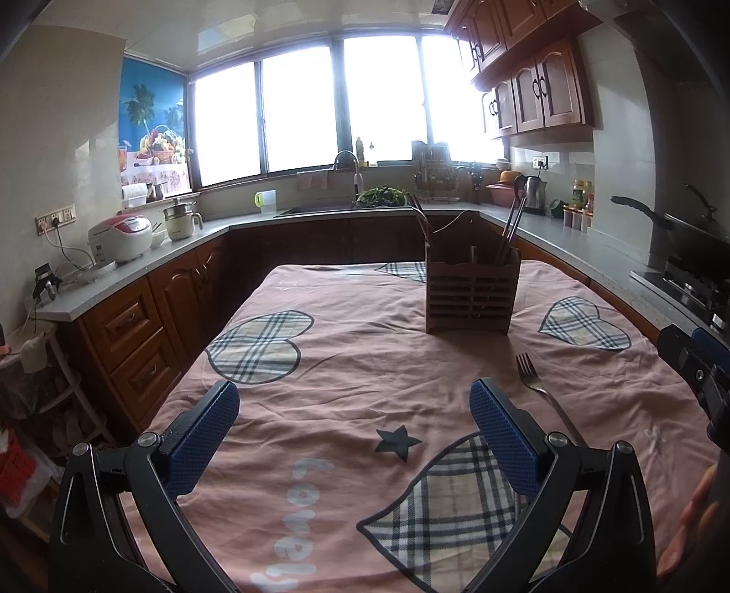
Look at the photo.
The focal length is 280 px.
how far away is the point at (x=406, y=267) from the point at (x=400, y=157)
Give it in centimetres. 158 centimeters
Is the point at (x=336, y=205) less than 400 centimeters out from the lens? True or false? true
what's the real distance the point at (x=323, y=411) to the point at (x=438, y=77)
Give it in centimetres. 241 centimeters
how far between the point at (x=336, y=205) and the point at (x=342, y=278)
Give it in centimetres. 127 centimeters
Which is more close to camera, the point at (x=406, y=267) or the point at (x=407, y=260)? the point at (x=406, y=267)
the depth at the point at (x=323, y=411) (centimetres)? 29 centimeters
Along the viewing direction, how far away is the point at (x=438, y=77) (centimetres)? 163 centimeters
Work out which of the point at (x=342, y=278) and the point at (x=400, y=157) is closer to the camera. the point at (x=342, y=278)
